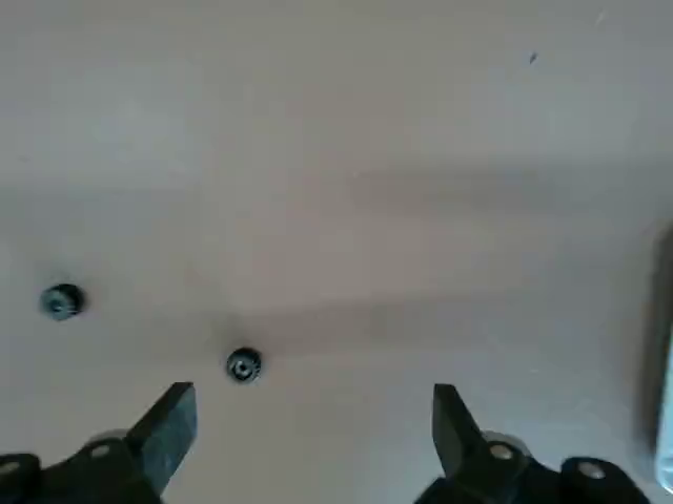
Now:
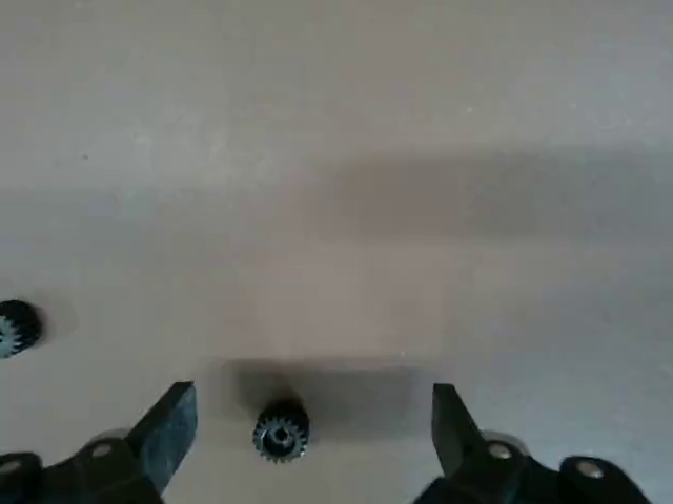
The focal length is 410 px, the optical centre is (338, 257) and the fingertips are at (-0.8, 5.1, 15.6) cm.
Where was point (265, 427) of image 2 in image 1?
[233, 362]
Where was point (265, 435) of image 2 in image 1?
[232, 367]
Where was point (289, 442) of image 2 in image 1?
[248, 372]
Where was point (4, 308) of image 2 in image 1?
[62, 287]
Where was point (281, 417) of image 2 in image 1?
[243, 355]
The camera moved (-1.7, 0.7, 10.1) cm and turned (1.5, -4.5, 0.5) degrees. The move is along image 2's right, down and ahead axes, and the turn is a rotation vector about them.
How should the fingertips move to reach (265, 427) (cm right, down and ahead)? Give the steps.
In image 1: (233, 362)
Lens distortion: small
Corrected for the turn = (233, 362) rotated by (-1.5, 4.5, -0.5) degrees = (267, 372)
Disparity in y = 372 - 427 = -55 px
Pixels from centre = 372 - 257 = 115 px
Depth = (focal length × move down - pixels from centre × move ahead) / disparity = (410 × 0.7 - 115 × 10.1) / (-55) = (287 - 1161.5) / (-55) = -874.5 / (-55) = 15.9 cm
Right of the camera = (x - centre x) × depth / focal length = (265 - 338) × 15.9 / 410 = -2.8 cm
Down from the camera = (y - centre y) × depth / focal length = (427 - 257) × 15.9 / 410 = 6.6 cm
Offset = (right, down, depth) - fingertips = (-2.8, 6.6, 15.9) - (-0.8, 5.1, 15.6) = (-2.0, 1.5, 0.3) cm
Would closing now pinch that exact spot? maybe
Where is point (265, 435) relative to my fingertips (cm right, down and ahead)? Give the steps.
In image 1: (232, 367)
Lens distortion: small
Corrected for the turn = (232, 367) rotated by (-1.5, 4.5, -0.5) degrees = (266, 377)
Disparity in y = 377 - 435 = -58 px
Pixels from centre = 377 - 257 = 120 px
Depth = (focal length × move down - pixels from centre × move ahead) / disparity = (410 × 0.7 - 120 × 10.1) / (-58) = (287 - 1212) / (-58) = -925 / (-58) = 15.9 cm
Right of the camera = (x - centre x) × depth / focal length = (265 - 338) × 15.9 / 410 = -2.8 cm
Down from the camera = (y - centre y) × depth / focal length = (435 - 257) × 15.9 / 410 = 6.9 cm
Offset = (right, down, depth) - fingertips = (-2.8, 6.9, 15.9) - (-0.8, 5.1, 15.6) = (-2.0, 1.8, 0.3) cm
Would closing now pinch that exact spot? no
